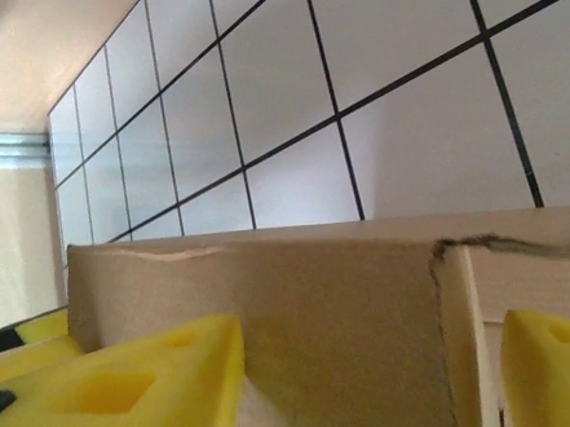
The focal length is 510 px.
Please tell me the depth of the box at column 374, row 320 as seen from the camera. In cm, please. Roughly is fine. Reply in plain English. In this image, the depth of the box is roughly 7 centimetres.
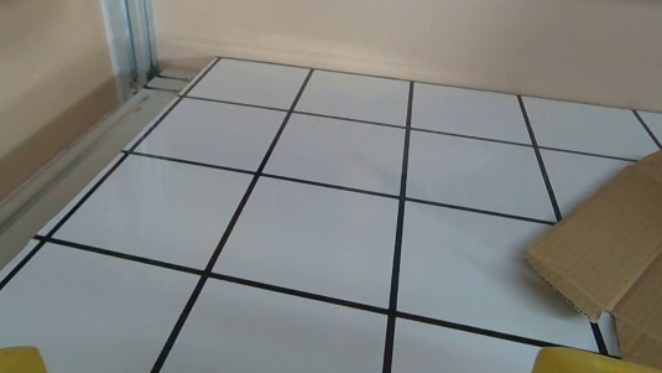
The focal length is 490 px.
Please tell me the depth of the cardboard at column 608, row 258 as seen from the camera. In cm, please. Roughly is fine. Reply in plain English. In this image, the depth of the cardboard is roughly 27 centimetres.
